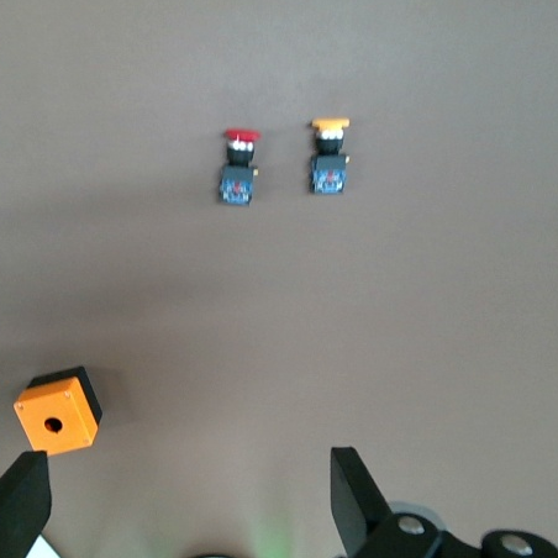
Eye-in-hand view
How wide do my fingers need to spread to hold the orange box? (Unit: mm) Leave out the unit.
87

